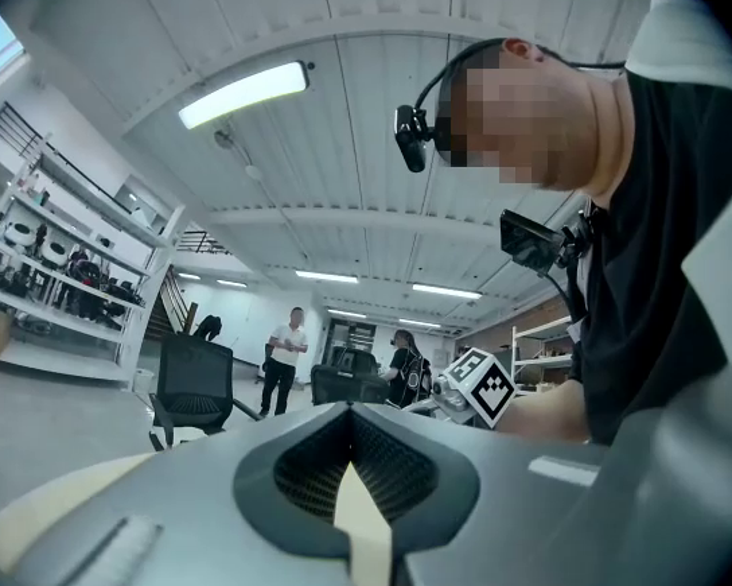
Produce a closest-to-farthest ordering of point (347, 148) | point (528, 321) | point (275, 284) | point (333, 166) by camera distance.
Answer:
1. point (347, 148)
2. point (333, 166)
3. point (528, 321)
4. point (275, 284)

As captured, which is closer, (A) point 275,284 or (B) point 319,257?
(B) point 319,257

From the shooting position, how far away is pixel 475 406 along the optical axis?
0.689 feet

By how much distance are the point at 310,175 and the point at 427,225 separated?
148.6 centimetres

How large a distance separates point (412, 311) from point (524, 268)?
2694 millimetres

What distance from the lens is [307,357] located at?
4846mm

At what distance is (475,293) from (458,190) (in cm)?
192.6

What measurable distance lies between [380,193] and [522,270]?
8.634 feet

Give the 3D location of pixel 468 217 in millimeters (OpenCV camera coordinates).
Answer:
(1246, -909, 2263)

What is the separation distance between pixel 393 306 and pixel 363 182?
3533mm

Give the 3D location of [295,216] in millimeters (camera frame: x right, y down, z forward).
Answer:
(-953, -1064, 2585)

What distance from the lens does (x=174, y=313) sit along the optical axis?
4.49m

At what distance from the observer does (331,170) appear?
197.9cm

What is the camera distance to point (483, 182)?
176.6 centimetres

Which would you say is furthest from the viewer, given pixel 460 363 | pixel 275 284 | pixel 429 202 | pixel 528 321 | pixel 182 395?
pixel 275 284

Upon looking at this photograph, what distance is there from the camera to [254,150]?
1.75m

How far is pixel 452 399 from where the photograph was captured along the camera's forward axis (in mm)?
244

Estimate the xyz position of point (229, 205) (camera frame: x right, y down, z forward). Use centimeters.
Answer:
(-212.9, -142.0, 266.3)

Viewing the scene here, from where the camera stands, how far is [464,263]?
10.465 feet

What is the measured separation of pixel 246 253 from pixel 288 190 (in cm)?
231.7

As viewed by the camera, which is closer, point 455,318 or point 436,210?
point 436,210

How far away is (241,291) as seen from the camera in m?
4.75

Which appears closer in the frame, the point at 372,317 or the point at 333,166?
the point at 333,166
